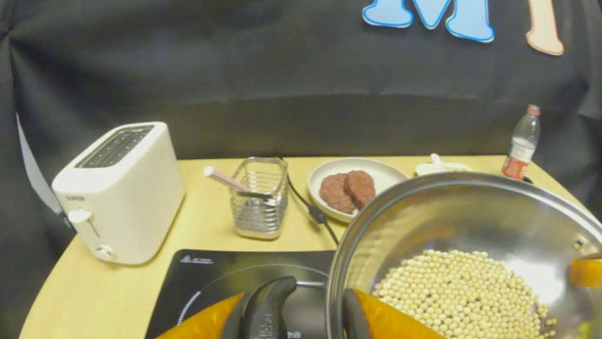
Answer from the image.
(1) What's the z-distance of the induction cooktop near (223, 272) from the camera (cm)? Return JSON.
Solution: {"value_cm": 31.3}
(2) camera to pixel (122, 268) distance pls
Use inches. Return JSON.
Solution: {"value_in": 14.1}
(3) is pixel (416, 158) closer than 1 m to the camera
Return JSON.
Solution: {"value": true}
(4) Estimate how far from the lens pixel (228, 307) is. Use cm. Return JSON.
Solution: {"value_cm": 12.4}
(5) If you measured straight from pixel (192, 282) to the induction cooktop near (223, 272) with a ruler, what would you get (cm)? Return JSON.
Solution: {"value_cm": 4.2}
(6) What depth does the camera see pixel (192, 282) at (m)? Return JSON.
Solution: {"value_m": 0.296}
